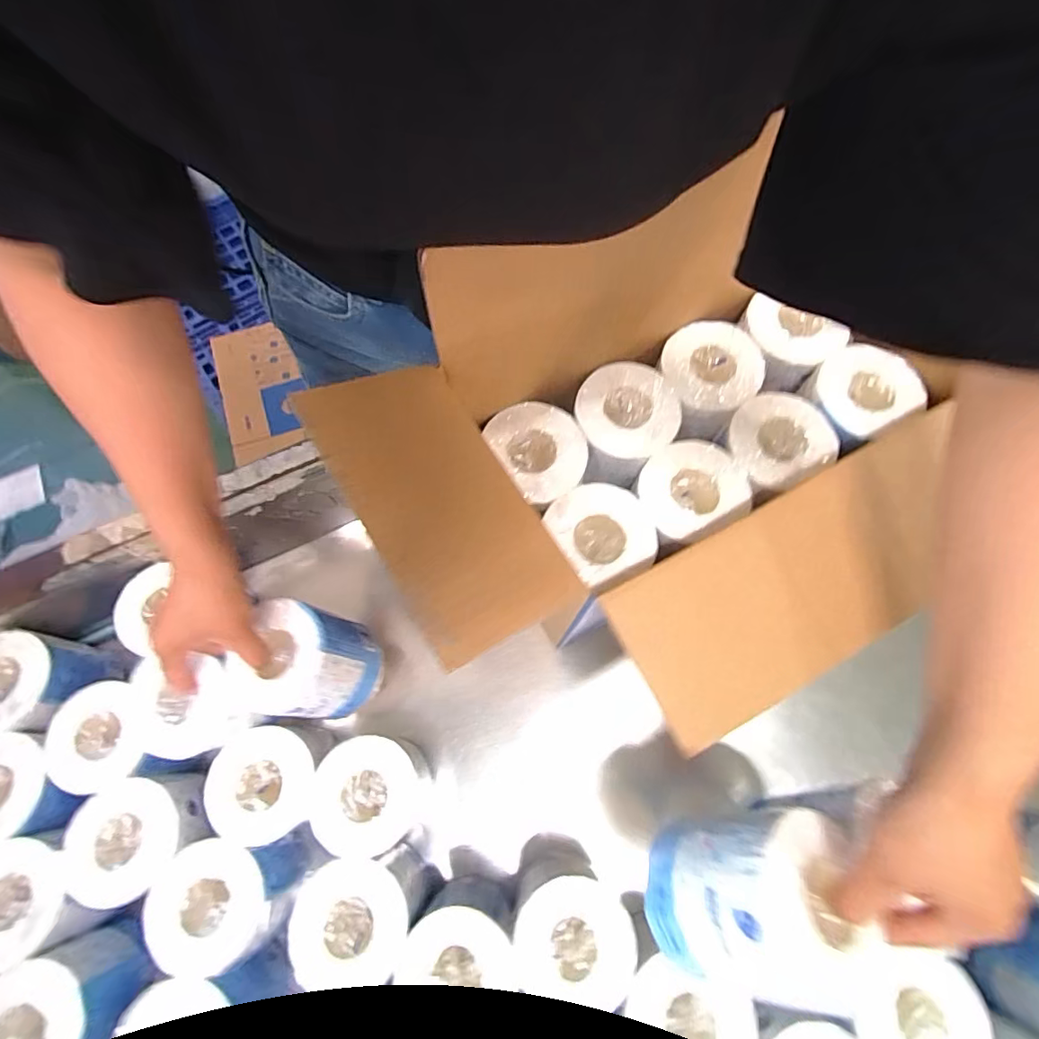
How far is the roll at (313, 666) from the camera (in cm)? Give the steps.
Edges: (225, 659), (383, 659)
True size ~ 14.8 cm
Size in pixels = 383 - 225 = 158 px
Focal length ~ 520 px
Depth = focal length * true size / size in pixels = 520 * 14.8 / 158 = 48.7 cm
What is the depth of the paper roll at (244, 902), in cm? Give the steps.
Edges: (148, 952), (315, 841)
True size ~ 18.6 cm
Size in pixels = sqrt((315 - 148)**2 + (952 - 841)**2) = 201 px
Depth = focal length * true size / size in pixels = 520 * 18.6 / 201 = 48.1 cm
